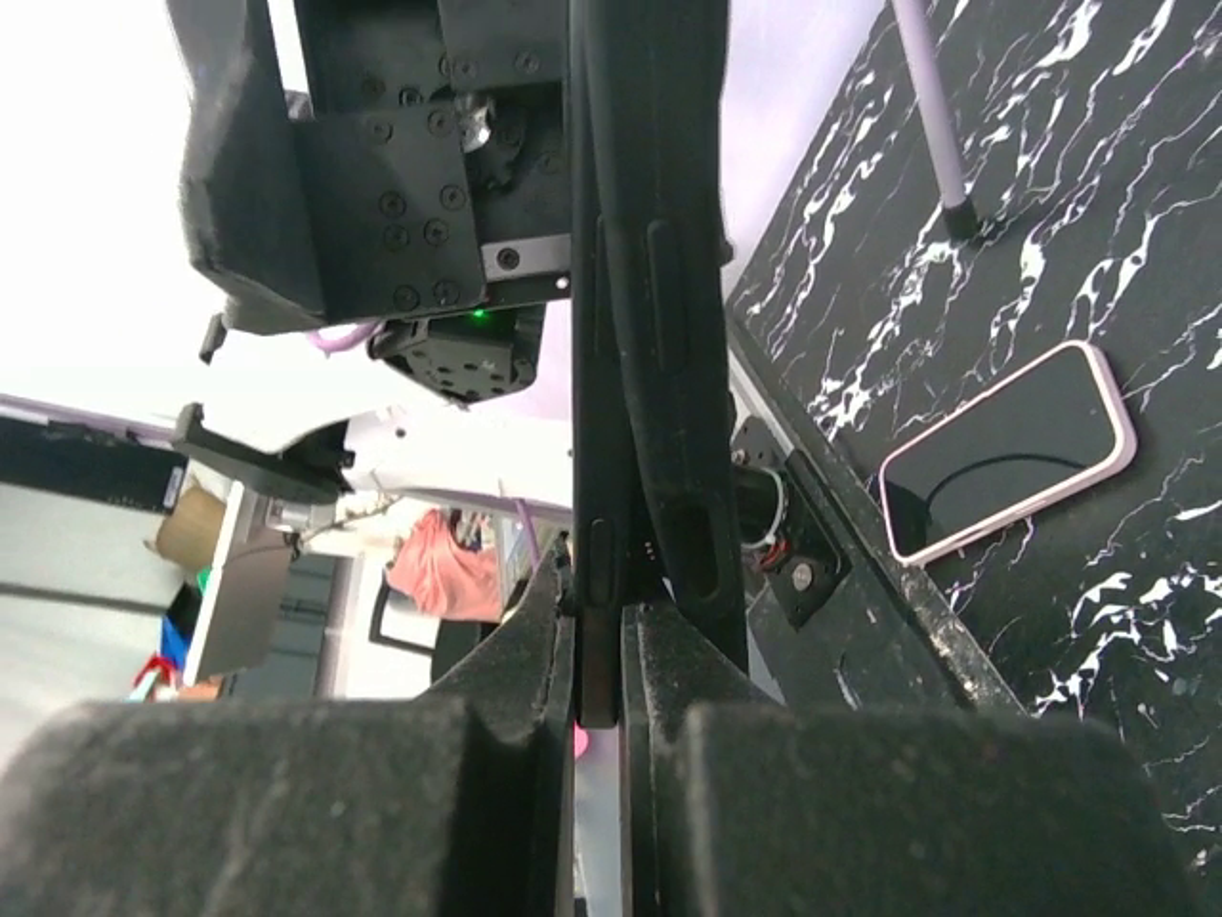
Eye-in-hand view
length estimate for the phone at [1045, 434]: 0.154 m
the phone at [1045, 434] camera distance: 0.388 m
